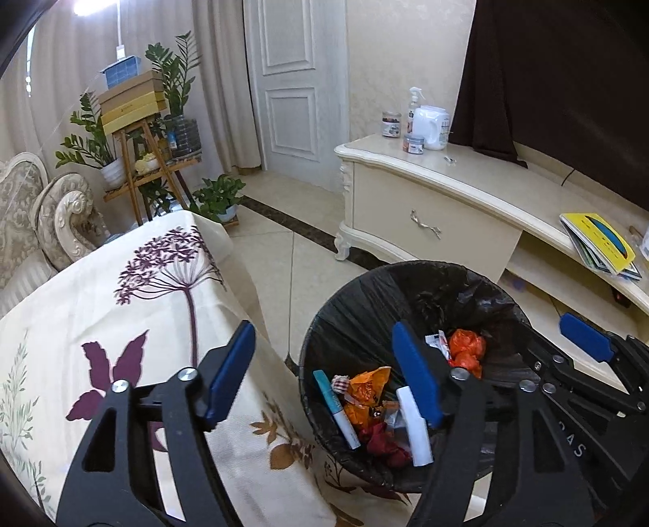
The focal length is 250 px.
### Does the point at column 170, row 143 or the point at column 533, row 321 sit farther from the camera?
The point at column 170, row 143.

### Nearer to camera: the point at column 407, row 459, or the point at column 417, row 73?
The point at column 407, row 459.

### How far into the scene is the point at column 250, row 257, counting from the camera in cm? No need to be exact.
121 centimetres.

### How far does the point at column 170, row 143 sit from the point at column 365, row 419 in cm? No need to be exact.
132 centimetres.

